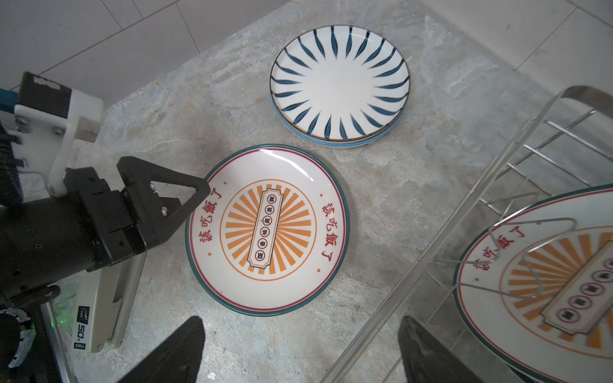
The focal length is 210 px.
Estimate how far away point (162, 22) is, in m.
0.373
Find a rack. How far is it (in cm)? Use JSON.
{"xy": [524, 165], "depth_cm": 29.1}
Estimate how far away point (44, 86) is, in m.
0.155
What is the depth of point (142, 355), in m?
0.246
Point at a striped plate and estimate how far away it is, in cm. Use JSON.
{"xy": [339, 73], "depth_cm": 33.1}
